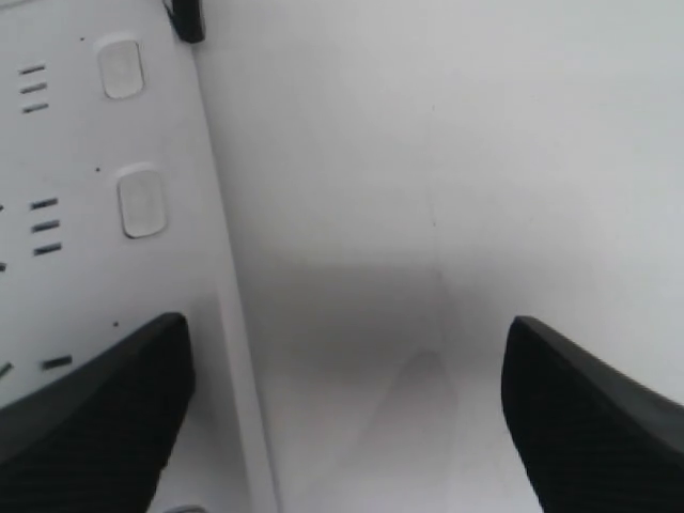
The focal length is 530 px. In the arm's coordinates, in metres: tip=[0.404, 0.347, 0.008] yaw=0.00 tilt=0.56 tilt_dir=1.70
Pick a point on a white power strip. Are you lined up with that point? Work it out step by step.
White power strip: at (87, 268)
Where the gripper would land: (352, 372)
Offset right in the picture ≈ -0.065 m
Offset up in the picture ≈ 0.026 m
Picture right, in the arm's axes = (cos(yaw), sin(yaw)) = (cos(0.00), sin(0.00)) = (1.000, 0.000)
Picture up, in the arm's axes = (-sin(yaw), cos(yaw)) = (0.000, 1.000)
Move = offset right · picture right + offset up · picture up = -0.065 · (1.000, 0.000) + 0.026 · (0.000, 1.000) = (-0.065, 0.026) m
Target = tip + move = (0.404, 0.347) + (-0.065, 0.026) = (0.339, 0.373) m
Distance to move = √((-0.065)² + 0.026²) = 0.070 m
Lined up (within 0.02 m)? 0.070 ≥ 0.02, so no
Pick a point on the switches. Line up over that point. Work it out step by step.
Switches: at (142, 199)
Where the gripper would land: (352, 372)
Offset right in the picture ≈ -0.053 m
Offset up in the picture ≈ 0.044 m
Picture right, in the arm's axes = (cos(yaw), sin(yaw)) = (cos(0.00), sin(0.00)) = (1.000, 0.000)
Picture up, in the arm's axes = (-sin(yaw), cos(yaw)) = (0.000, 1.000)
Move = offset right · picture right + offset up · picture up = -0.053 · (1.000, 0.000) + 0.044 · (0.000, 1.000) = (-0.053, 0.044) m
Target = tip + move = (0.404, 0.347) + (-0.053, 0.044) = (0.351, 0.391) m
Distance to move = √((-0.053)² + 0.044²) = 0.069 m
Lined up before moving (within 0.02 m)? 0.069 ≥ 0.02, so no
